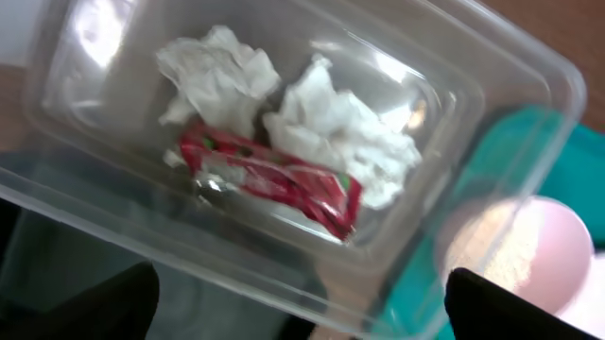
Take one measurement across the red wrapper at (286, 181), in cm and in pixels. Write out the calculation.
True size ≈ 14.3 cm
Endpoints: (183, 136), (357, 212)
Size in the image = √((357 - 183)² + (212 - 136)²) = 190 px
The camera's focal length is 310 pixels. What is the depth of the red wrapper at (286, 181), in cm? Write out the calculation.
Distance = focal length × true size / size in the image = 310 × 14.3 / 190 = 23.3 cm
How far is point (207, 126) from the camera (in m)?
0.234
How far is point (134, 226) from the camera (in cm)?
26.2
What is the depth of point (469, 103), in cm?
25.5
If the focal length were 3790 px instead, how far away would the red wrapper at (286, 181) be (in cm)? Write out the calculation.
Distance = focal length × true size / size in the image = 3790 × 14.3 / 190 = 285.2 cm
